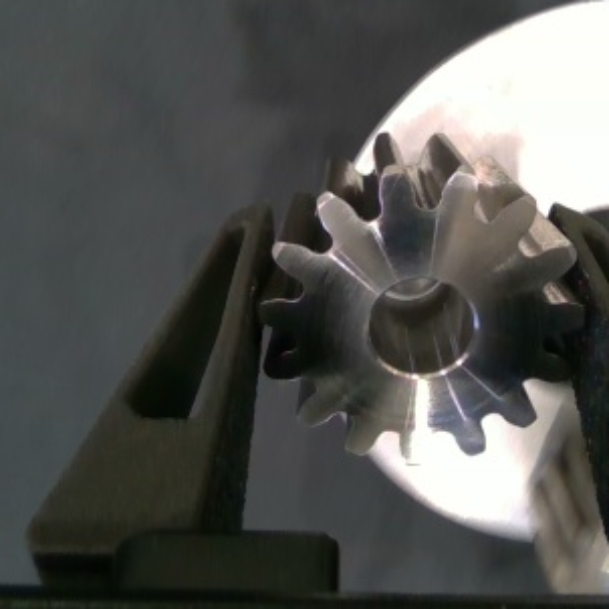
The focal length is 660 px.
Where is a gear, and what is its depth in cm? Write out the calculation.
Location: (430, 309)
Endpoints: (319, 423), (530, 198)
Apparent size = √((530 − 319)² + (423 − 198)²) = 308 px
Actual size ≈ 4.8 cm
Distance from the camera = focal length × actual size / apparent size = 660 × 4.8 / 308 = 10.3 cm
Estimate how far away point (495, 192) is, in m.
0.101
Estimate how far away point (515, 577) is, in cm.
19.1
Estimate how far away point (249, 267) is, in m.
0.101
